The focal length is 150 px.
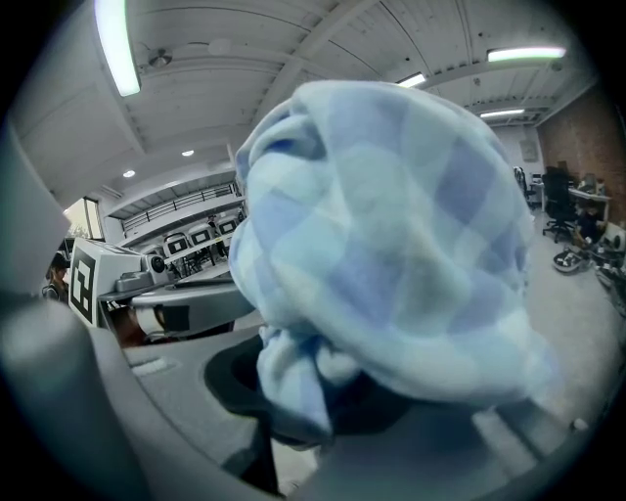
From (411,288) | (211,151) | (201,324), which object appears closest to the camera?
(411,288)

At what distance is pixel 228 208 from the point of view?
6.840 ft

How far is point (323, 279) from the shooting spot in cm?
6.0

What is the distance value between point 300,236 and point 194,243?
223.2 cm

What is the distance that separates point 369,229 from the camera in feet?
0.183

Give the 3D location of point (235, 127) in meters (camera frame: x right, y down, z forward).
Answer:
(-1.440, -2.279, 2.057)

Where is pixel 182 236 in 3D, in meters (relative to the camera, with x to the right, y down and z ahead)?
(-1.729, -0.195, 1.567)

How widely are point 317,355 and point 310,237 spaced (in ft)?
0.186

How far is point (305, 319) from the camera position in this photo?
0.200ft

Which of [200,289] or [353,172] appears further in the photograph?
[200,289]

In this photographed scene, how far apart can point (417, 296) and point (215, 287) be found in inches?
4.72

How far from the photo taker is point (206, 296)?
0.083m

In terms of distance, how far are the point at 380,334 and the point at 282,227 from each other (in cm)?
6.3

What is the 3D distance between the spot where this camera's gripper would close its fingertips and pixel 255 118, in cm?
317.6

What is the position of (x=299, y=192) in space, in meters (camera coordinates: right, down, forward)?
(-0.006, -0.027, 0.065)

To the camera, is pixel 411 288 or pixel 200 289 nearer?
pixel 411 288

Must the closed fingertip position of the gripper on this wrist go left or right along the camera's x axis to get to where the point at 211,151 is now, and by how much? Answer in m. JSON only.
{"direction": "left", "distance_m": 2.021}

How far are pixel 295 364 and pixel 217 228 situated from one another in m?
2.287

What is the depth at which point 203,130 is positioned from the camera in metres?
1.797

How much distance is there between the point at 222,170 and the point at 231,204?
488 mm

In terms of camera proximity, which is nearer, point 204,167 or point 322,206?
point 322,206

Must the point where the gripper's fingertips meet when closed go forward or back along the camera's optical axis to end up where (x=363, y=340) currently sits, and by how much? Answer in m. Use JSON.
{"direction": "back", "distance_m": 0.053}

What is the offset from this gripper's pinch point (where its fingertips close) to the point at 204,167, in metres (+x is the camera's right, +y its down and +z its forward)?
(-2.135, -1.701, 2.191)

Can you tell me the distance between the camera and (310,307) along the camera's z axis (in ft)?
0.197

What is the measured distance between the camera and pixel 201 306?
81mm

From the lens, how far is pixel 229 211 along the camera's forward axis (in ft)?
6.726

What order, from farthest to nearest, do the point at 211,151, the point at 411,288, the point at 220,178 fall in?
1. the point at 211,151
2. the point at 220,178
3. the point at 411,288
